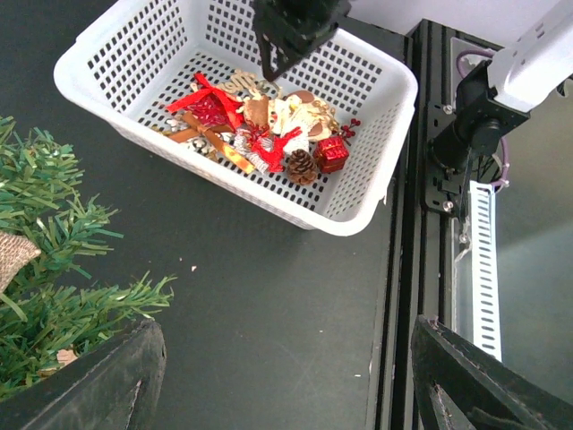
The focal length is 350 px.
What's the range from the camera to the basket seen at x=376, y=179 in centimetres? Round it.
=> 37 centimetres or so.
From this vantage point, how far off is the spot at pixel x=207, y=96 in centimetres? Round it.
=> Around 48 centimetres.
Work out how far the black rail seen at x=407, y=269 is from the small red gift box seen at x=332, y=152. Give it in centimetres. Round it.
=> The distance is about 18 centimetres.
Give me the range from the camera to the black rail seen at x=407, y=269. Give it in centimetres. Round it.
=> 46 centimetres from the camera.
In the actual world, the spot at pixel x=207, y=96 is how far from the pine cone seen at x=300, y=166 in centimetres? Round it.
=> I'd say 17 centimetres.
